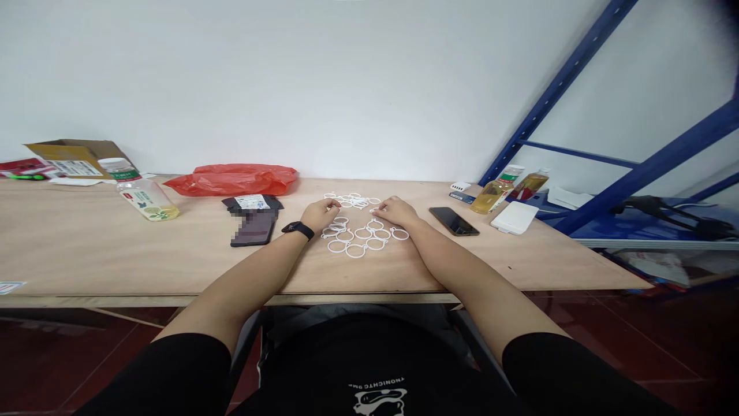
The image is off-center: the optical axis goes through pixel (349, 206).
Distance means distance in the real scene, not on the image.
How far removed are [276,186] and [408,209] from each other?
0.445 metres

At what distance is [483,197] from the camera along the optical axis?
59.9 cm

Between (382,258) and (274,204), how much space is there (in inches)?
15.54

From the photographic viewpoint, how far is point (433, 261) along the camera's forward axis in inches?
13.35

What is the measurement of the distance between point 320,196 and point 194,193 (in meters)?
0.410

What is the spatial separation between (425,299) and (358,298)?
16.8 centimetres

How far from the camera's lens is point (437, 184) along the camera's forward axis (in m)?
0.790

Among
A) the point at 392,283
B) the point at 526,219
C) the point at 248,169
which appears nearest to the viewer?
the point at 392,283

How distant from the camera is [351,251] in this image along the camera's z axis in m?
0.405

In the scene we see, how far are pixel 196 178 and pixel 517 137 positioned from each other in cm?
113.3

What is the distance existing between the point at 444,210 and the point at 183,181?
86.6 centimetres

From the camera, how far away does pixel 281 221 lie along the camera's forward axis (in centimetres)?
49.5

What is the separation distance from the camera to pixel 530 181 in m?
0.736

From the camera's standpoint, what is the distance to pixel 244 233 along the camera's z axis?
42.3 centimetres

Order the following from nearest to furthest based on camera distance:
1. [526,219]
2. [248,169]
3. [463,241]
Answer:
[463,241]
[526,219]
[248,169]

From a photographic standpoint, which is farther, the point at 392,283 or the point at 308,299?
the point at 308,299

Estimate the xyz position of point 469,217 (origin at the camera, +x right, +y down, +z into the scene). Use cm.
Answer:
(37.2, 4.5, 55.4)

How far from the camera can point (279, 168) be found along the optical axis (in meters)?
0.706

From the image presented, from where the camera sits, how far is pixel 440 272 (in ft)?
1.048

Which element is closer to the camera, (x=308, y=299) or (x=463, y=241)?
(x=308, y=299)

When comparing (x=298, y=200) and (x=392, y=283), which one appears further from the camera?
(x=298, y=200)

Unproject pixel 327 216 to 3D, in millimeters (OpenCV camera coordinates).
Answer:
(-52, 31, 418)

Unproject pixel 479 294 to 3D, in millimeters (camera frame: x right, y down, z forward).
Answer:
(191, 172, 264)
